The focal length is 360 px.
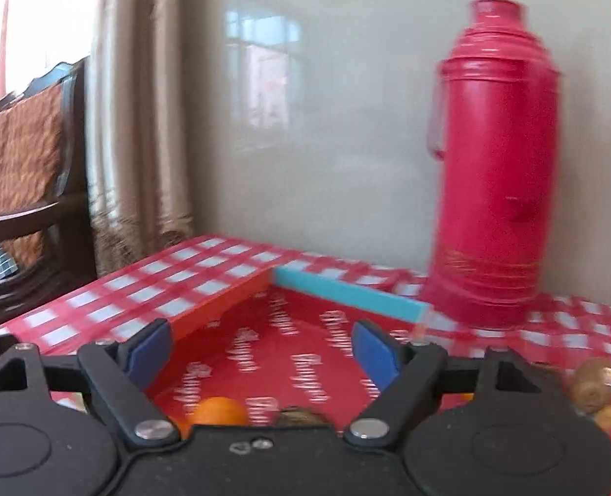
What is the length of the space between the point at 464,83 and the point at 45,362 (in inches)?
15.53

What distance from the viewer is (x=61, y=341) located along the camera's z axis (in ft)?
1.00

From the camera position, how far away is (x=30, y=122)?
2.379 feet

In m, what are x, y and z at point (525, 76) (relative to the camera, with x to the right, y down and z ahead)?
(0.213, -0.156, 0.270)

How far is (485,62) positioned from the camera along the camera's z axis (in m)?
0.29

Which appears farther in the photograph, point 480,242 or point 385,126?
point 385,126

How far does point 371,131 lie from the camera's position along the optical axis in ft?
1.71

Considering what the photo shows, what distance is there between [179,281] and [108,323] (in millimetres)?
127

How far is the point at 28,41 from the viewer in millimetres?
1049

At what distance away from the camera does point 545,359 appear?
0.30 meters

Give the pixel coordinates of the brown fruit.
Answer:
(594, 389)

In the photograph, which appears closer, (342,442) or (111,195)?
(342,442)

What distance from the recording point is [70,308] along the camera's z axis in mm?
370

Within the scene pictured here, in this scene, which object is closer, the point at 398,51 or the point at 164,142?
the point at 398,51

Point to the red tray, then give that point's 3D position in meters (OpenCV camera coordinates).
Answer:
[223,306], at (-0.072, 0.052, 0.318)

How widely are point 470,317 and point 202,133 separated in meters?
0.56

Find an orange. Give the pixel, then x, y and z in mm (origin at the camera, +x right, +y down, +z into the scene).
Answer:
(218, 411), at (-53, 105, 213)

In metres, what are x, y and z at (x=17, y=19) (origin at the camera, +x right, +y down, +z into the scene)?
(-1.347, -1.111, 1.074)

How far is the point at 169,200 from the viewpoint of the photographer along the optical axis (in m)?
0.65

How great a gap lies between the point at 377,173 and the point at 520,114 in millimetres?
268
